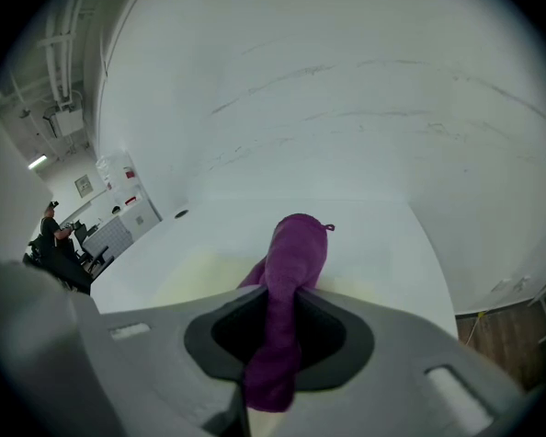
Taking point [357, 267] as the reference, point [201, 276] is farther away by 68 mm.
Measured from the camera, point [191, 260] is 296 mm away.
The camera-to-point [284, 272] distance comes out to 101 mm.
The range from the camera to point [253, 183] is 448 mm.
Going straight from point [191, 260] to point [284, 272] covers 287 mm.
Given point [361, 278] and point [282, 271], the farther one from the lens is point [361, 278].
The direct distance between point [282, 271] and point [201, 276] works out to 228 mm.
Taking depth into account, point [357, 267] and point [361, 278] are 20 mm apart.
